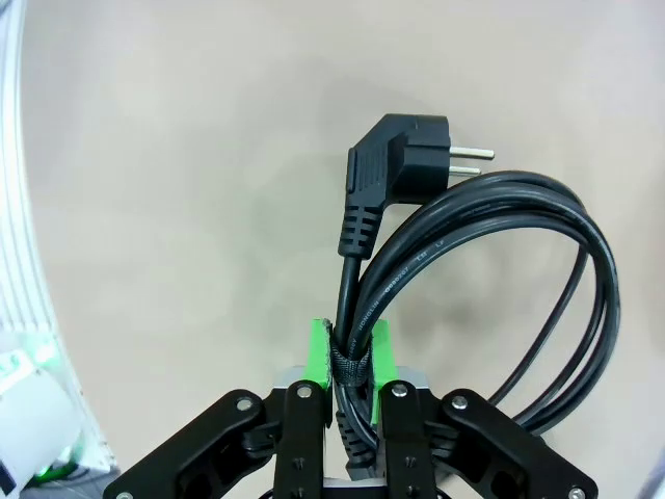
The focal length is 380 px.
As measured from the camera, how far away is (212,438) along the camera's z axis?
8.6 cm

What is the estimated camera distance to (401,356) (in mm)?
238

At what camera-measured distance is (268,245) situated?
21.8 centimetres

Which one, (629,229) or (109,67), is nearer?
(109,67)

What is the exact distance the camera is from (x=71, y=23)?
0.18m

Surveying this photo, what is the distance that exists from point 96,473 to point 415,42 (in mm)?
679

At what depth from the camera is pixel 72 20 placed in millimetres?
175

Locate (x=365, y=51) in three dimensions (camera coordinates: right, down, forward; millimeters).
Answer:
(18, -116, 187)

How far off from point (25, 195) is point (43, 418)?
0.29 m

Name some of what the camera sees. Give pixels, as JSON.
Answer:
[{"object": "cable", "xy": [481, 226]}]

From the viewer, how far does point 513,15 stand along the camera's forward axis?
178mm

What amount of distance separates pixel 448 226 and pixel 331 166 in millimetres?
100

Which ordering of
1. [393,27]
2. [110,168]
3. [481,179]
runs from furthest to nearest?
[110,168], [393,27], [481,179]

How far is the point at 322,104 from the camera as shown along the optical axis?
0.20 metres

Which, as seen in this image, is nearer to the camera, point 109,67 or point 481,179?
point 481,179

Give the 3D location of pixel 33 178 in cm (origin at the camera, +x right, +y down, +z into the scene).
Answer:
(-21.5, -5.8, 20.4)

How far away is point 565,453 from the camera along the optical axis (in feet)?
0.89

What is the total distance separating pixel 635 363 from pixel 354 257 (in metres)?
0.30
